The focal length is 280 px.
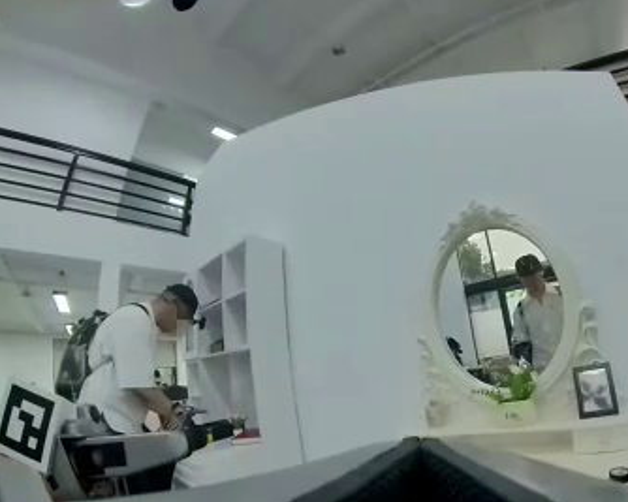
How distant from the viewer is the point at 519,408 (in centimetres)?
57.3

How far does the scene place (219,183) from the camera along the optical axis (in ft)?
11.338

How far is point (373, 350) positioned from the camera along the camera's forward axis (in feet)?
4.035

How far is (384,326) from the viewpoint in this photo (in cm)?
120.9

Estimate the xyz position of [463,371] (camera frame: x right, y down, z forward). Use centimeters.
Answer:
(51.7, 43.0, 85.1)

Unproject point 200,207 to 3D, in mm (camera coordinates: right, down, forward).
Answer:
(-1446, -558, 3811)

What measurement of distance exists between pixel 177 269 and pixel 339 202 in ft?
8.740

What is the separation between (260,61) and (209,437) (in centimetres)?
594.1

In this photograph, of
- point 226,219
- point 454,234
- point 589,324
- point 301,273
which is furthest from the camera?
point 226,219

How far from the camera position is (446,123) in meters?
1.211

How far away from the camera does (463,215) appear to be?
0.958m

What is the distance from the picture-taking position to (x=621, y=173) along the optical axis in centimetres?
58.5

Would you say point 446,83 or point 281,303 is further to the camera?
point 281,303

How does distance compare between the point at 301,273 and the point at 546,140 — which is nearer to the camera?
the point at 546,140

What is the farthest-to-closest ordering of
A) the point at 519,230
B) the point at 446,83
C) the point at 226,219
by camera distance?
the point at 226,219 → the point at 446,83 → the point at 519,230

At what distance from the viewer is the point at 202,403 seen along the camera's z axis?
6.469 feet

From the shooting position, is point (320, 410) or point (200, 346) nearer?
point (320, 410)

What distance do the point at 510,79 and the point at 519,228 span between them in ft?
2.506

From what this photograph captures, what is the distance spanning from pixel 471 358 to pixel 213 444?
4.889ft

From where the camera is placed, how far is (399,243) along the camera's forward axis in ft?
4.096

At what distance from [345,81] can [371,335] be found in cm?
555.7

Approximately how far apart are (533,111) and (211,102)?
5.369m

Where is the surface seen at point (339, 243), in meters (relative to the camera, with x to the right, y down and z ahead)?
(0.135, -0.042, 1.580)
